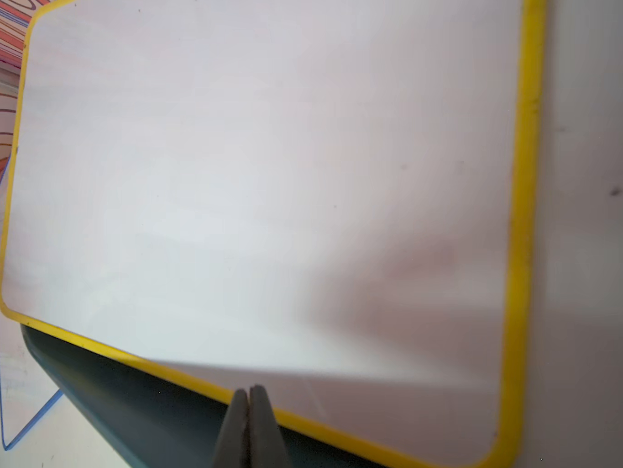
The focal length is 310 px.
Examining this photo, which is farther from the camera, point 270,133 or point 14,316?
point 14,316

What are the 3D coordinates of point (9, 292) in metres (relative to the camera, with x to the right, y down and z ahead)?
(-0.218, 0.040, 0.186)

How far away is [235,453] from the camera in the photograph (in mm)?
66

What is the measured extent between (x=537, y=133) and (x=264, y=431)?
4.12 inches

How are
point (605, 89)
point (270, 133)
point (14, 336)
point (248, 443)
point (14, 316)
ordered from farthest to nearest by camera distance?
point (14, 336), point (14, 316), point (270, 133), point (605, 89), point (248, 443)

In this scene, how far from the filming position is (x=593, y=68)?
0.096 metres

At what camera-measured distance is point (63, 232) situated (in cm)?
16.7

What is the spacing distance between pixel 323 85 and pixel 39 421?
47.6cm

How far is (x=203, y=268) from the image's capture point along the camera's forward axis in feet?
0.427

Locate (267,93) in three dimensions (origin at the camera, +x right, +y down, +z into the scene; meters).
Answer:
(-0.019, -0.055, 0.127)

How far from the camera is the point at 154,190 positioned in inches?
5.62

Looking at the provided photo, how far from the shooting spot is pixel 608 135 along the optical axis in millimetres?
95

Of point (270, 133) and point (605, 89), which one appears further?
point (270, 133)

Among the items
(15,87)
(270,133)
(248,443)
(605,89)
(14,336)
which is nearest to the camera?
(248,443)

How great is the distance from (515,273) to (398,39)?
7.8 cm

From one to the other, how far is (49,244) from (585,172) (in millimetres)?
252

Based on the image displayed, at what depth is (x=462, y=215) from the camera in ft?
0.340

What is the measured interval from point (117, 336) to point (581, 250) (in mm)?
181

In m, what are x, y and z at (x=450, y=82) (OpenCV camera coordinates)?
(0.042, -0.044, 0.106)

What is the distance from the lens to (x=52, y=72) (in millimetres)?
179

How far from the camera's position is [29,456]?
332mm

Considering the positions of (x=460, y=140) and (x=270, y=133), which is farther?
(x=270, y=133)

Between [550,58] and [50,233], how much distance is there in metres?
0.249
